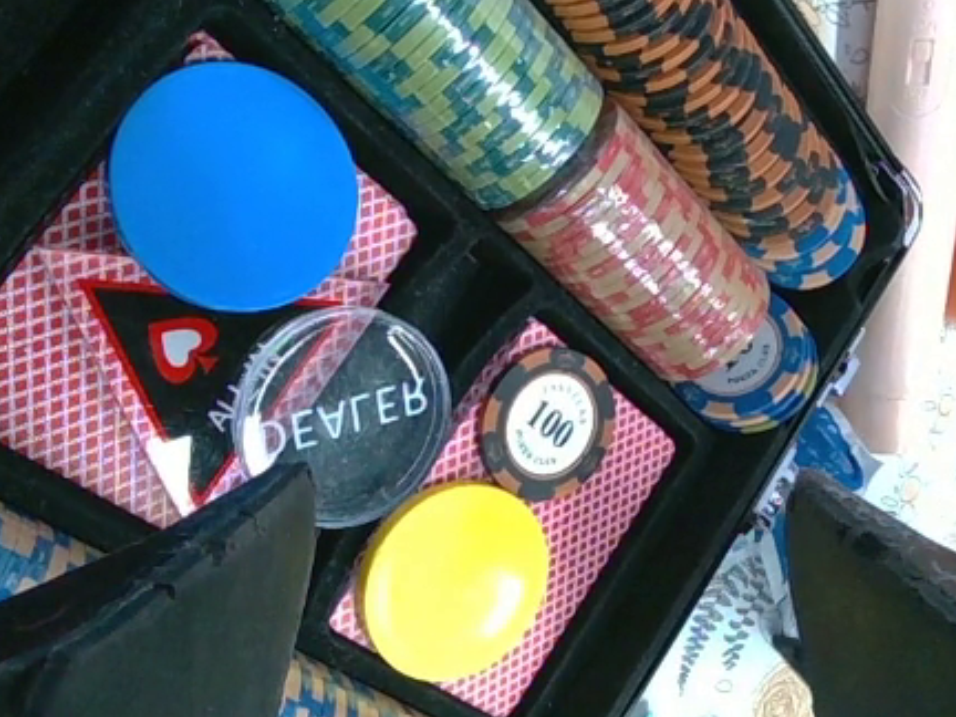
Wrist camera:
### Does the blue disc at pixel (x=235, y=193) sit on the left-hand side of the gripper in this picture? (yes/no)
Yes

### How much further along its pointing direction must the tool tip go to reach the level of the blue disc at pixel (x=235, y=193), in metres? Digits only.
0.067

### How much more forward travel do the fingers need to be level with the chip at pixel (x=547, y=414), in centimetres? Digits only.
6.4

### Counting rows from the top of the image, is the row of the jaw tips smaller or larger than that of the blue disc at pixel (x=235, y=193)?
Larger

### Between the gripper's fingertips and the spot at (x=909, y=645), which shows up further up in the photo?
The gripper's fingertips

